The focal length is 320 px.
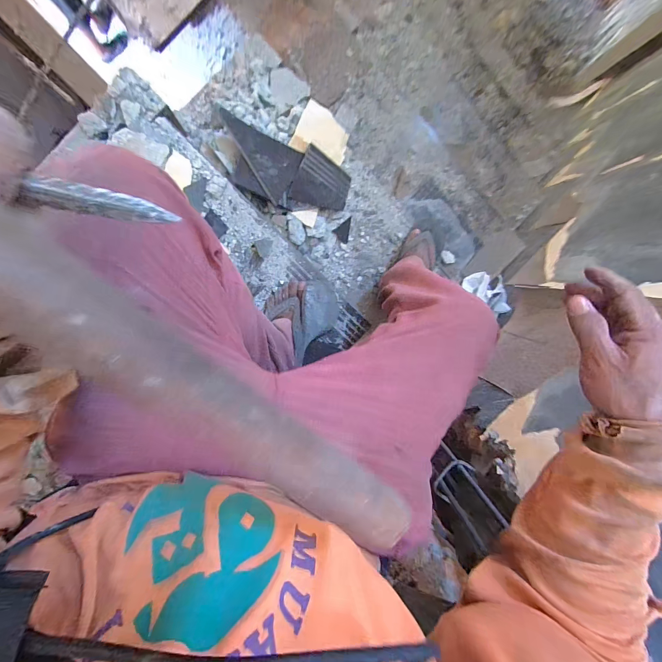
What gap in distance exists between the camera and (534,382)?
620 mm

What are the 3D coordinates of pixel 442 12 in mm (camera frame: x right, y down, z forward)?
(459, -1309, 1302)

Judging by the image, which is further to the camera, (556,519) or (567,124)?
(567,124)

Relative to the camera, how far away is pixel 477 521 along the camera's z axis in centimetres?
58.8

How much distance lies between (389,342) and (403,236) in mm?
552

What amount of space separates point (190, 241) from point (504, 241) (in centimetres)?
117.3

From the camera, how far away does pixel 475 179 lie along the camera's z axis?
1114mm

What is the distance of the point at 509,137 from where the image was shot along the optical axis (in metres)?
1.303

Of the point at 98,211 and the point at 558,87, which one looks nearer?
the point at 98,211

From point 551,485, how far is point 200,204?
0.655 metres

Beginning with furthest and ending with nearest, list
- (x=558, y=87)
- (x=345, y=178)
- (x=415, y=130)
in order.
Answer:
(x=558, y=87) > (x=415, y=130) > (x=345, y=178)

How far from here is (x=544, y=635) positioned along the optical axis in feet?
0.814

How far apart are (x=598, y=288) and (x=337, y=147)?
0.640 m

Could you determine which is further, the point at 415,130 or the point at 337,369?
the point at 415,130

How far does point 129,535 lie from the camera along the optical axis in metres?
0.227

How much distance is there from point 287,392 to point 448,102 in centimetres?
122.2

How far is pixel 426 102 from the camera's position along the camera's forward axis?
1.086 metres

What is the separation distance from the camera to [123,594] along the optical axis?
20.3 cm

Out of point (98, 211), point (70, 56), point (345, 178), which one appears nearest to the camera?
point (98, 211)

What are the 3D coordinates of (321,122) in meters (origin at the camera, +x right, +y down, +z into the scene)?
(-0.022, -0.466, 0.709)

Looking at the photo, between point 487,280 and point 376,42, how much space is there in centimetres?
87.4

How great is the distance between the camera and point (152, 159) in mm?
536

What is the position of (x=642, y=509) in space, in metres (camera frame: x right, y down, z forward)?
(0.246, 0.141, 0.250)
